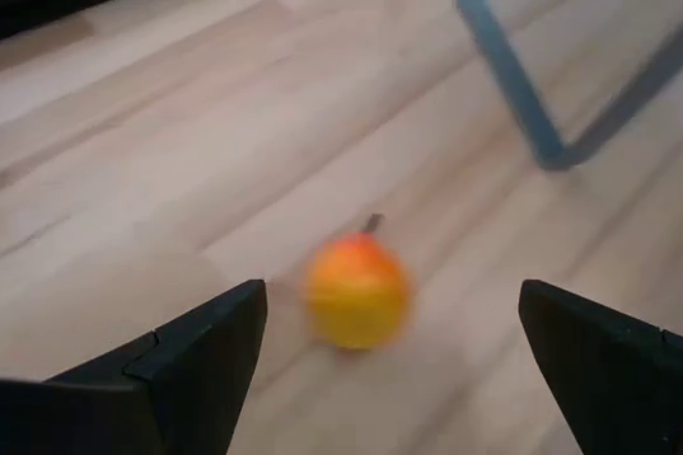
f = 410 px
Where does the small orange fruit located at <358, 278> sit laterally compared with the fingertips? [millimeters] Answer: 11 to the left
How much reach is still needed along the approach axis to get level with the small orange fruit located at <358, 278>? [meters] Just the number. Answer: 0.009
